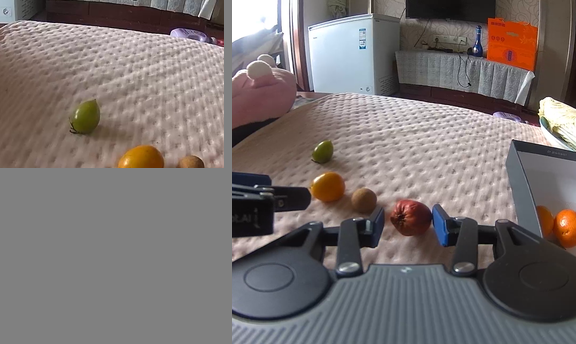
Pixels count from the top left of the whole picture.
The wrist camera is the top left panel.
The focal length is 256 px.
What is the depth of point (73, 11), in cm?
168.7
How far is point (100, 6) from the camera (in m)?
1.635
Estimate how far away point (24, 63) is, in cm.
35.1
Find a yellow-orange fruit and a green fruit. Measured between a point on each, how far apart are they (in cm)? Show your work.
Yellow-orange fruit: at (141, 164), depth ≈ 20.4 cm
Green fruit: at (85, 120), depth ≈ 24.7 cm
Difference across the image ≈ 6.2 cm
Depth difference = 24.7 - 20.4 = 4.3 cm
Total distance = sqrt(difference across the image^2 + depth difference^2) = sqrt(6.2^2 + 4.3^2) = 7.5 cm
